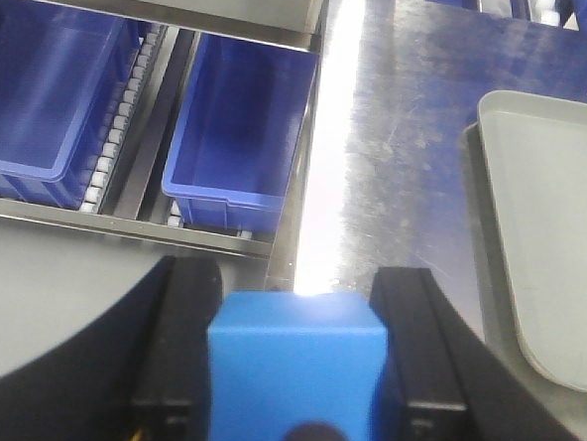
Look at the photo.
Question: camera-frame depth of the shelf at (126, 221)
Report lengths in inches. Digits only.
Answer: 36.8

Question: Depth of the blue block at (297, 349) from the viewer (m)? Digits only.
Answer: 0.086

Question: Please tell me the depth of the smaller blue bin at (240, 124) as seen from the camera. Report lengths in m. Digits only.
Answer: 1.031

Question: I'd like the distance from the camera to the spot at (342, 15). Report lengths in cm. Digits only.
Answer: 46.3

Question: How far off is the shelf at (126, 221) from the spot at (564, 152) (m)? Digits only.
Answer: 0.761

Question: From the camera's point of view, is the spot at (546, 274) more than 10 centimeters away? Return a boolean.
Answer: True

